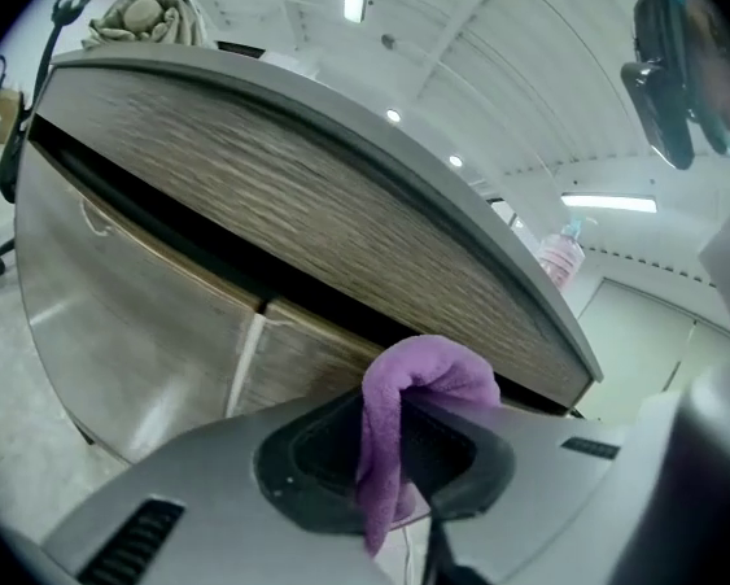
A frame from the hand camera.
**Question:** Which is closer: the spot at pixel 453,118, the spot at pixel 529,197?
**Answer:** spot at pixel 453,118

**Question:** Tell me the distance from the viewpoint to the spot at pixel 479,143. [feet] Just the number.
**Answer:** 7.2

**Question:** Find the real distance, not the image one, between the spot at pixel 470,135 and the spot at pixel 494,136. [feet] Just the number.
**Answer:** 1.3

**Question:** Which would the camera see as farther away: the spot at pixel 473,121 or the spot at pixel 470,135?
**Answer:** spot at pixel 470,135

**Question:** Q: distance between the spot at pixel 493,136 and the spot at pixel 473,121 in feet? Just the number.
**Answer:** 1.1

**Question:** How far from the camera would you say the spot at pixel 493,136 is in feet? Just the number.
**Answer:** 6.3

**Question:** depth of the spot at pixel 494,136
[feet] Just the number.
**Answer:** 6.2

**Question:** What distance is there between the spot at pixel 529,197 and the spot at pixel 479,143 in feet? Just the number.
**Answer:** 4.1

